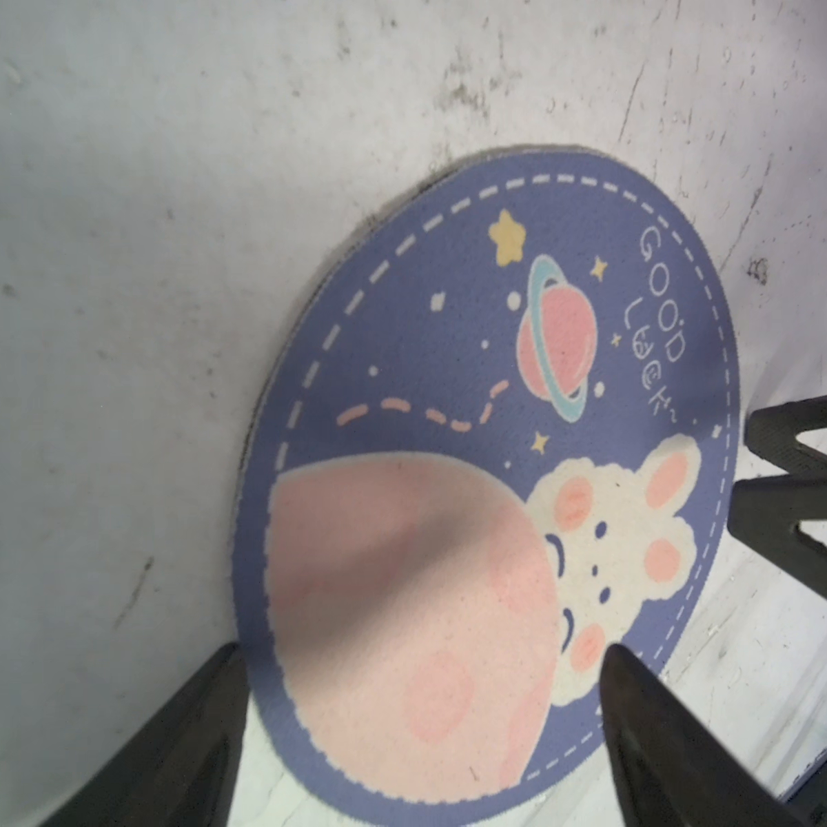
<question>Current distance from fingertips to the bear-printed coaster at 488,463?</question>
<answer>Around 0.04 m to the bear-printed coaster at 488,463.</answer>
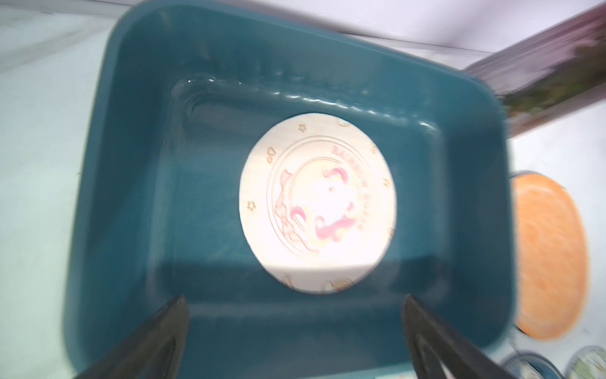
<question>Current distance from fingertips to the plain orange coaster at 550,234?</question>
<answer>Around 0.45 m to the plain orange coaster at 550,234.</answer>
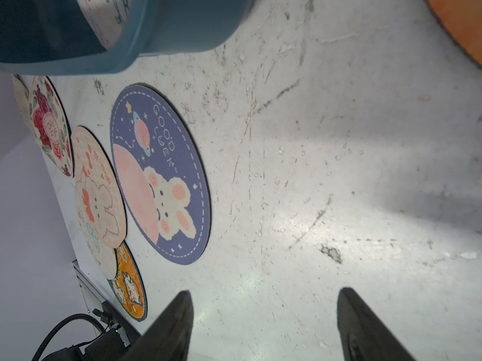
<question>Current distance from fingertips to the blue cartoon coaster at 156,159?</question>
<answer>Around 0.19 m to the blue cartoon coaster at 156,159.</answer>
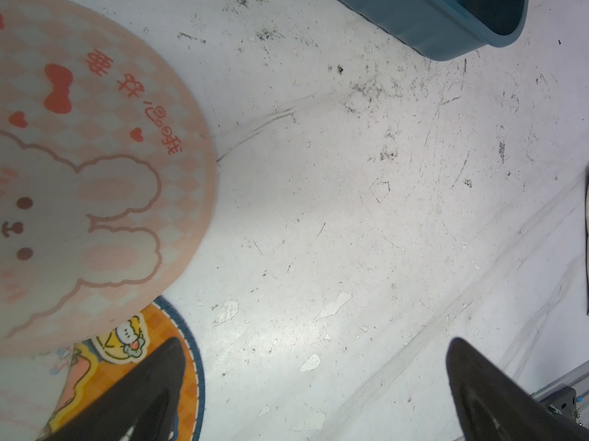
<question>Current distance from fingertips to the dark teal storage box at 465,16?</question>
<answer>Around 0.24 m to the dark teal storage box at 465,16.</answer>
